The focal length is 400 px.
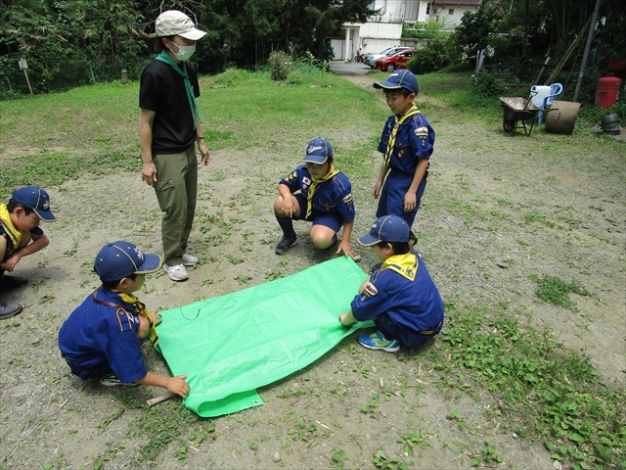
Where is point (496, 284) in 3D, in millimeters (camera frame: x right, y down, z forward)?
(1611, 434, 3523)

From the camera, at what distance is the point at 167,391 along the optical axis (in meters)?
2.26

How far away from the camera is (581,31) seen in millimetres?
12055

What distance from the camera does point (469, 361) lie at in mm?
2543

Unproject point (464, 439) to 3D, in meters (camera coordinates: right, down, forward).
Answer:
(0.79, 1.06, 2.09)

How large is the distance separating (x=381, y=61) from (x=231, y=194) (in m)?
23.5

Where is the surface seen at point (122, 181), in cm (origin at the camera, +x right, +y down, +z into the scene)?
(-265, -74, 559)

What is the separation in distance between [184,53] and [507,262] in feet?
11.0

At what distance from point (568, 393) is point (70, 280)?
370 centimetres

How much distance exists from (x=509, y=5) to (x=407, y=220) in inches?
962

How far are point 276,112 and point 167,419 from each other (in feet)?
30.9

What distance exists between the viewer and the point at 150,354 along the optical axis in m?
2.56

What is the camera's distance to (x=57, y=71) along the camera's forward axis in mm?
15422

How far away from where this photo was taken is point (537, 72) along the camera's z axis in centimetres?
1490

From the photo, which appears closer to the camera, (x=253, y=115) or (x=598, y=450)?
(x=598, y=450)

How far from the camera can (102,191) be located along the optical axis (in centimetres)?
523

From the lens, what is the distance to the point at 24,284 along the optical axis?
10.7 feet

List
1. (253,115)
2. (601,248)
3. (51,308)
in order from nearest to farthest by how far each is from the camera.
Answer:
1. (51,308)
2. (601,248)
3. (253,115)

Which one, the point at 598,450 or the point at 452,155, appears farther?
the point at 452,155

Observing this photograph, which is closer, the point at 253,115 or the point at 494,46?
the point at 253,115

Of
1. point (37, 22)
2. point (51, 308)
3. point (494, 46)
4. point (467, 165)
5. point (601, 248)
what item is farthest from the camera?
point (494, 46)

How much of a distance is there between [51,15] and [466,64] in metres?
20.2

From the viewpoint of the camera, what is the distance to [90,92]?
1435 centimetres
